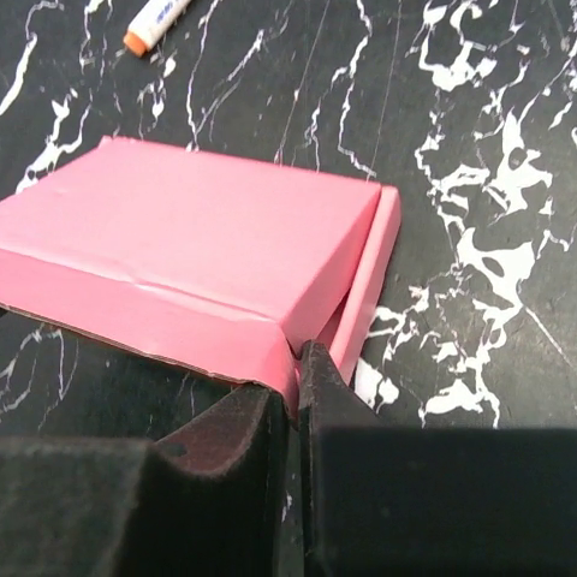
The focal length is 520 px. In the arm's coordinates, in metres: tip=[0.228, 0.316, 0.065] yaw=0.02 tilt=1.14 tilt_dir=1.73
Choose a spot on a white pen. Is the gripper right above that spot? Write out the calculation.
White pen: at (147, 29)
Spot straight below the gripper: (340, 372)
Offset right in the image ~ -0.088 m
Offset up in the image ~ 0.164 m
Image right, in the arm's axes = (cos(yaw), sin(yaw)) = (cos(0.02), sin(0.02)) = (1.000, 0.020)
Image up, in the arm's axes = (-sin(yaw), cos(yaw)) = (-0.020, 1.000)
Move = offset right * image right + offset up * image up = -0.088 * (1.000, 0.020) + 0.164 * (-0.020, 1.000) = (-0.091, 0.162) m
Target = tip + move = (0.228, 0.316) + (-0.091, 0.162) = (0.137, 0.478) m
Length of the move = sqrt((-0.091)**2 + 0.162**2) = 0.186 m
Lined up (within 0.02 m)? 0.186 >= 0.02, so no
